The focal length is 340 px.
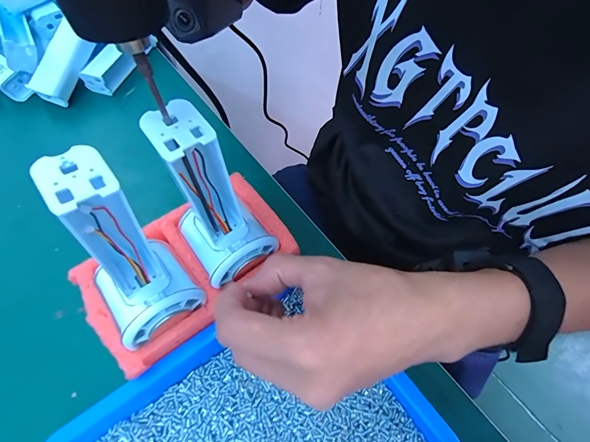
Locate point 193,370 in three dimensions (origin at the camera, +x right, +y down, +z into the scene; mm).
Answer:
(-72, 108, 253)

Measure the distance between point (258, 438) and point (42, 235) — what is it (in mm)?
298

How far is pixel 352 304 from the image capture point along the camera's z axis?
0.162m

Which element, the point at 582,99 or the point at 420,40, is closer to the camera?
the point at 582,99

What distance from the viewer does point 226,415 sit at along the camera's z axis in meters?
0.238

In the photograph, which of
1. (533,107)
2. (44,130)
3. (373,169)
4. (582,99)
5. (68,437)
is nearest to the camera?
(582,99)

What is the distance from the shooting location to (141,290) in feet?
0.722

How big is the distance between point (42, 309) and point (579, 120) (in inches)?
18.07

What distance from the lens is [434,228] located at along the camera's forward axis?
30.7cm

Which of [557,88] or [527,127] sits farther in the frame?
[527,127]

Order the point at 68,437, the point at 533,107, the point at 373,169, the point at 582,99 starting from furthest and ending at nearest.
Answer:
the point at 373,169 → the point at 68,437 → the point at 533,107 → the point at 582,99

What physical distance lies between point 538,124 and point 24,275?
0.450 metres

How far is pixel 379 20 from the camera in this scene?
24.6cm

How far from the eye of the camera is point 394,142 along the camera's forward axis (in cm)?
30.5

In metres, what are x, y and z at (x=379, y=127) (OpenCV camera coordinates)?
(0.076, -0.083, 0.300)

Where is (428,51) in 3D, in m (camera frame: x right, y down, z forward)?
(0.092, -0.116, 0.229)

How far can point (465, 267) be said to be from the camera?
236mm

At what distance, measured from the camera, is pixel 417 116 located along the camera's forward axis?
27.0 cm

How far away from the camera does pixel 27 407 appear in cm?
31.7

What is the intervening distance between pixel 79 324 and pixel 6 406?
81 millimetres

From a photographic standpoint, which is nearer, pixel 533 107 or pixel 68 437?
pixel 533 107

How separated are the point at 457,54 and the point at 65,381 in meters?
0.431

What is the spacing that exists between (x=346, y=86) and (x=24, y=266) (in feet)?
1.165
